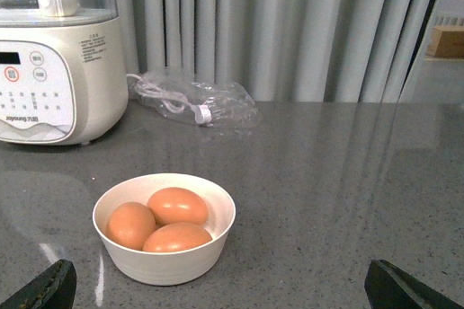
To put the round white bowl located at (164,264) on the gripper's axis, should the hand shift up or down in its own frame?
down
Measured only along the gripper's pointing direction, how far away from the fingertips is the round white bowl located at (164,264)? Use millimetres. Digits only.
126
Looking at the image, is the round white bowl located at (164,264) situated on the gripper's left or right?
left
